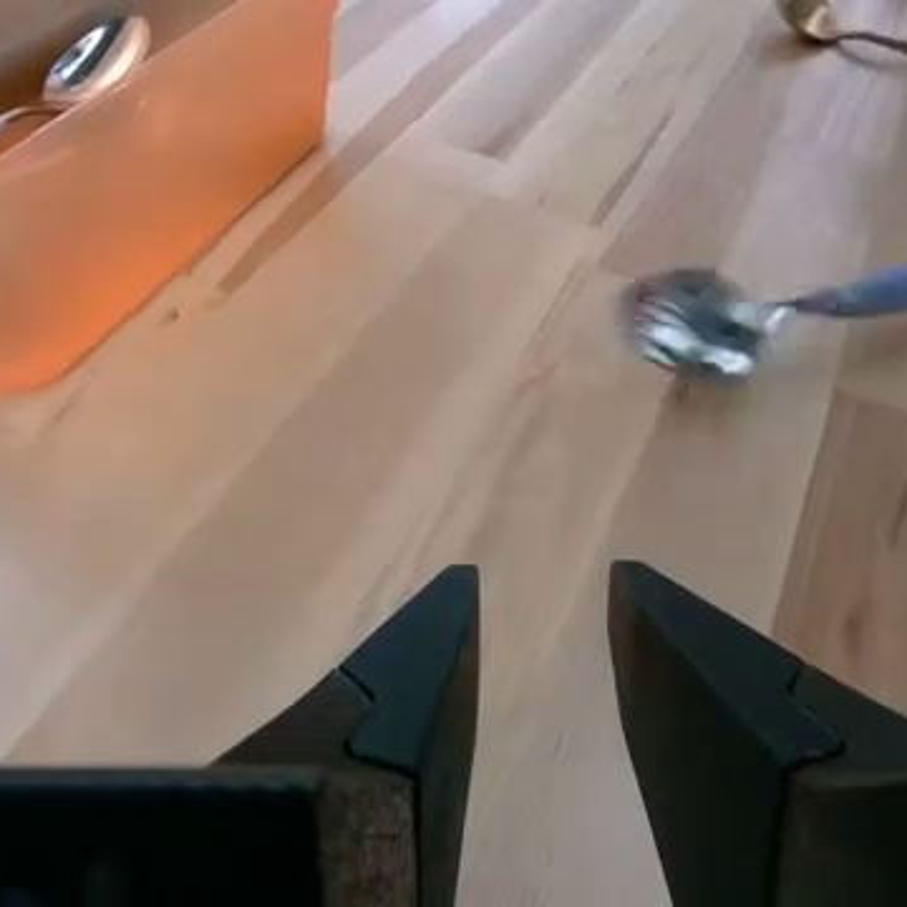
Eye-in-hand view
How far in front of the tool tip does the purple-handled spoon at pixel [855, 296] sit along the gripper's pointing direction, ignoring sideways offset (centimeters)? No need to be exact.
17

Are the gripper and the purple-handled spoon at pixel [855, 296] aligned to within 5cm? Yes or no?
No

